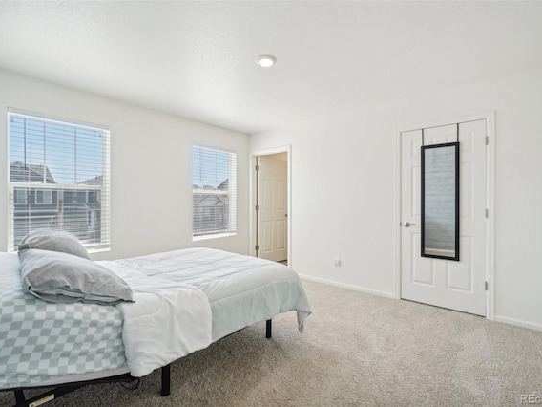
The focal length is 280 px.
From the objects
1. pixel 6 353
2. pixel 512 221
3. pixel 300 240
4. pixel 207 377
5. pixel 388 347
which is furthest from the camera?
pixel 300 240

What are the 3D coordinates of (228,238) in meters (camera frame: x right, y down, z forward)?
(-0.72, 0.60, 4.84)

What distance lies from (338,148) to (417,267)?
1872 mm

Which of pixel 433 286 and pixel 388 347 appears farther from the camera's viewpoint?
pixel 433 286

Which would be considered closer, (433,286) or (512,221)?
(512,221)

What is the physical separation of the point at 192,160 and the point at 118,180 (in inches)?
44.0

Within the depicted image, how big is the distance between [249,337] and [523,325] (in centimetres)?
260

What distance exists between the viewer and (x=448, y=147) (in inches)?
122

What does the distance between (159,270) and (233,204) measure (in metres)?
2.75

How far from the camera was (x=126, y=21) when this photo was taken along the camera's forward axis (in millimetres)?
1973

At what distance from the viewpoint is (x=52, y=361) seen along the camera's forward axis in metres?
1.26

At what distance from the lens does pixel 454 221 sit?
306 cm

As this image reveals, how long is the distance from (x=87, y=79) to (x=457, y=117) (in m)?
3.91

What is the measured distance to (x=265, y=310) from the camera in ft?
7.01

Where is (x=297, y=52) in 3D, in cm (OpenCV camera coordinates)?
(22, -126, 234)

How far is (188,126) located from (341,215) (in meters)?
2.62

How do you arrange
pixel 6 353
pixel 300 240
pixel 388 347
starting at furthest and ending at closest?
pixel 300 240 → pixel 388 347 → pixel 6 353

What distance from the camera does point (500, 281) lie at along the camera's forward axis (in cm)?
278

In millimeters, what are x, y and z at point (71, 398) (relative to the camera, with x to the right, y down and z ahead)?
(-1181, 1155, 1695)

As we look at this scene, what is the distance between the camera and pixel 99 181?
3408 mm

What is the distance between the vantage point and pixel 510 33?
6.78 feet

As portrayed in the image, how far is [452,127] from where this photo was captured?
3081 mm
